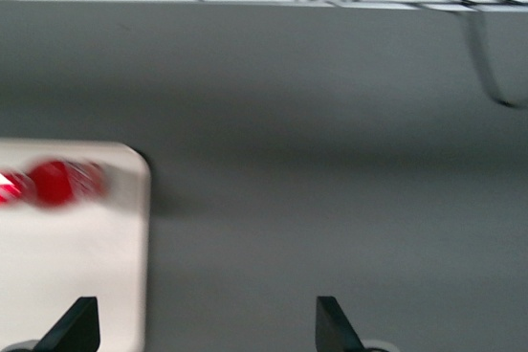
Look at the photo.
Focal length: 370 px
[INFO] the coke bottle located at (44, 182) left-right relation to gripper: left
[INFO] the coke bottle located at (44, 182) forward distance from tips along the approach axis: 0.174 m
